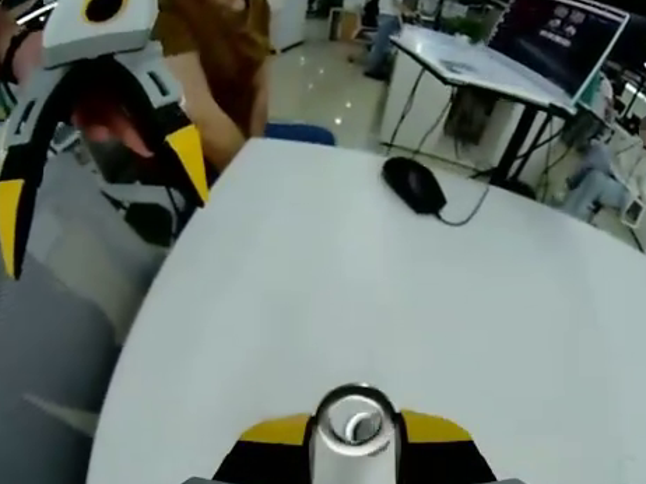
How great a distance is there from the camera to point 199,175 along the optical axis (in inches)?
6.48

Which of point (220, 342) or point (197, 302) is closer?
point (220, 342)

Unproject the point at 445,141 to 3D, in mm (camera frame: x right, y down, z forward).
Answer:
(943, -820, 2126)

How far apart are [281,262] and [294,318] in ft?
0.219

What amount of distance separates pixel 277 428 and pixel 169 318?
0.222m

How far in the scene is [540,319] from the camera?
27.4 centimetres

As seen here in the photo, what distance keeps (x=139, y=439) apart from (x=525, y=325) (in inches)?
16.07

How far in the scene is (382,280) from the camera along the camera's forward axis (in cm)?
30.0

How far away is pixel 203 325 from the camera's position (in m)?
0.255

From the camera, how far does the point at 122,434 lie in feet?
0.576

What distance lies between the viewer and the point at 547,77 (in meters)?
0.353

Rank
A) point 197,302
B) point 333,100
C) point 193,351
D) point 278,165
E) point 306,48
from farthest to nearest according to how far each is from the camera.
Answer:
point 306,48, point 333,100, point 278,165, point 197,302, point 193,351

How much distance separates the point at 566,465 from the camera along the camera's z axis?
0.509 feet

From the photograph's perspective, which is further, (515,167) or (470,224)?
(515,167)

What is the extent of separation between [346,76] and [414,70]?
175.6 cm

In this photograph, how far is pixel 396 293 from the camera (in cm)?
29.0

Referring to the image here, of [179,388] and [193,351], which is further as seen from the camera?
[193,351]

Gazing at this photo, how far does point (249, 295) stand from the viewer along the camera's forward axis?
28.0 cm

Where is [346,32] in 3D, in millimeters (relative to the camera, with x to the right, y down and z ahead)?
(312, -3676, 4235)

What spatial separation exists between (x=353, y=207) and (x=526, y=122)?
0.524 metres

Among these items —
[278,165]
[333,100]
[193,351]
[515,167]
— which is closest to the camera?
[193,351]

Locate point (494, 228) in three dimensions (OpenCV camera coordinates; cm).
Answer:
(23.9, -2.5, 36.9)

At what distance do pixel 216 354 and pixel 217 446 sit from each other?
0.269 ft
